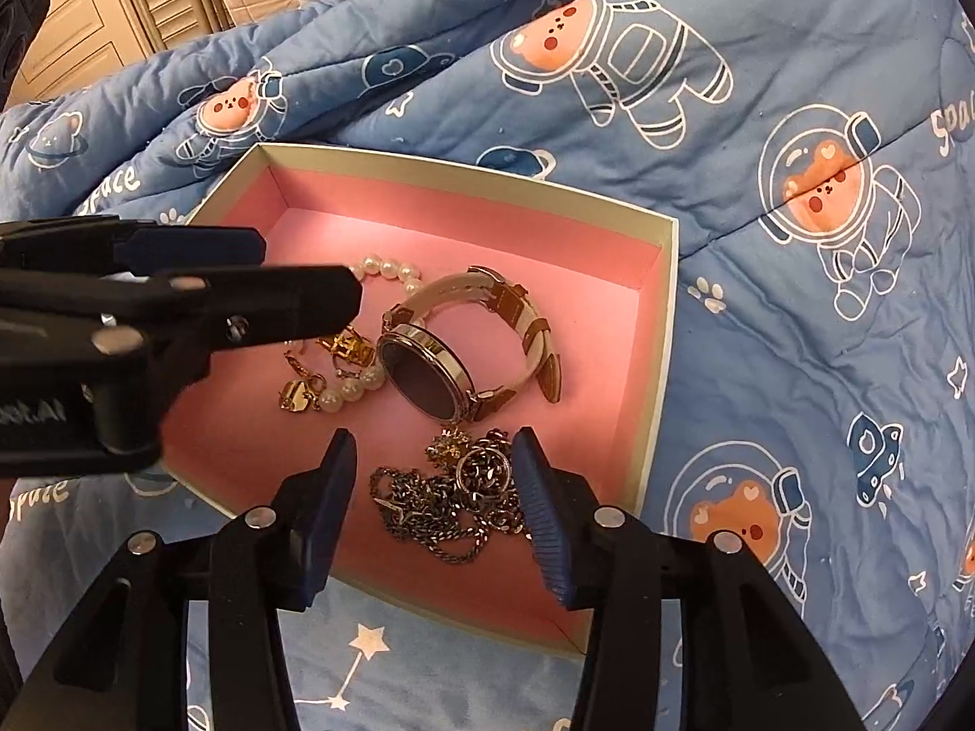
Does the watch seen at (419,364) have a width larger than 20 centimetres? True or false?
Answer: False
For this photo, is the watch seen at (419,364) or the box seen at (593,260) closer to the camera?
Answer: The watch
Distance between the watch seen at (419,364) and the blue space-print quilt seen at (690,61) please
Answer: Approximately 16.5 centimetres
Guess how far the blue space-print quilt seen at (690,61) is from the lens.
Answer: Approximately 12.1 centimetres
